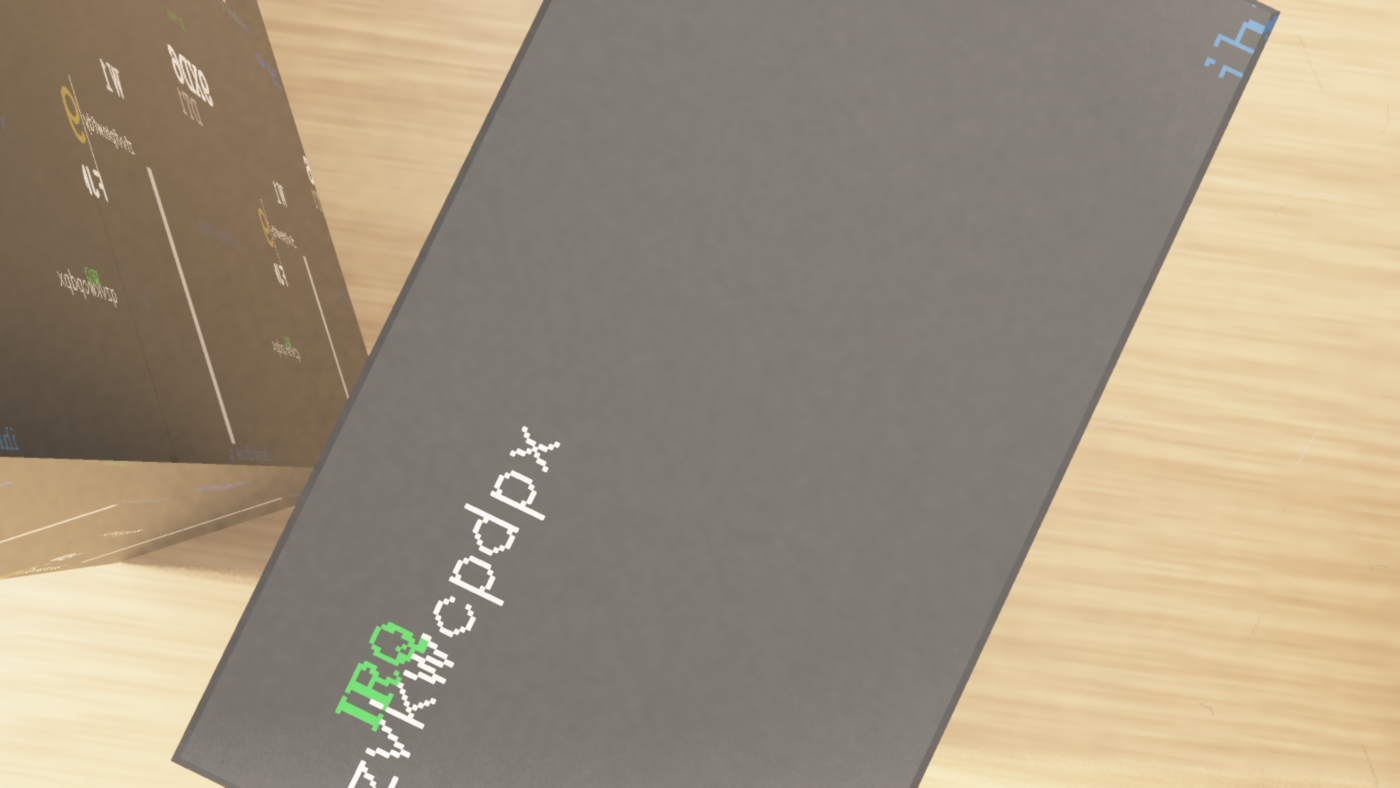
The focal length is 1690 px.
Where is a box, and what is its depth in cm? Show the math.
Location: (726, 395)
Opposite edges: (423, 245), (1037, 532)
Size in pixels = sqrt((1037 - 423)^2 + (532 - 245)^2) = 678 px
Physical size ≈ 5.5 cm
Distance = focal length * physical size / size in pixels = 1690 * 5.5 / 678 = 13.7 cm
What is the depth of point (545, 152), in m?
0.14
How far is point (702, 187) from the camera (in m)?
0.14
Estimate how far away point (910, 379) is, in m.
0.14
